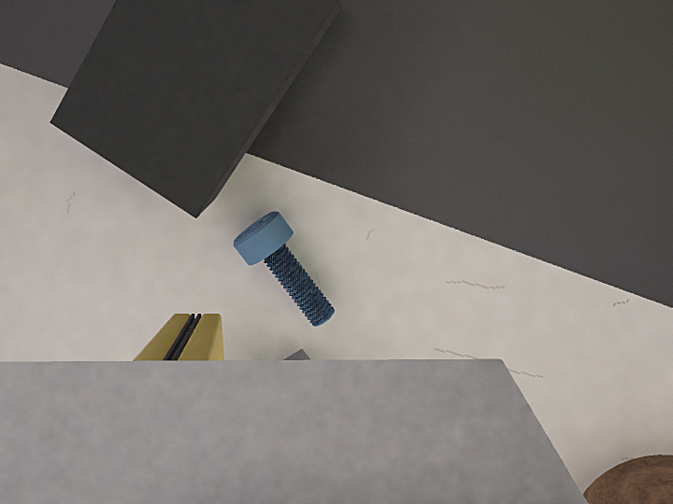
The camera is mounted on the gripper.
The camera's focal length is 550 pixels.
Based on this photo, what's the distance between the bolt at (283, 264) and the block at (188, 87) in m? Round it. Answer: 0.06 meters
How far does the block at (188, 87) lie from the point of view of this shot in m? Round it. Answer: 0.15 meters
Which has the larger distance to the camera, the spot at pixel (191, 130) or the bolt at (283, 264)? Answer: the bolt at (283, 264)
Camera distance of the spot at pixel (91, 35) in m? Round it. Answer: 0.18 meters
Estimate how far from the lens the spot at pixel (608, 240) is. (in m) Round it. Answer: 0.20 meters
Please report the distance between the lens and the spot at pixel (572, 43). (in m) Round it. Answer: 0.18 meters
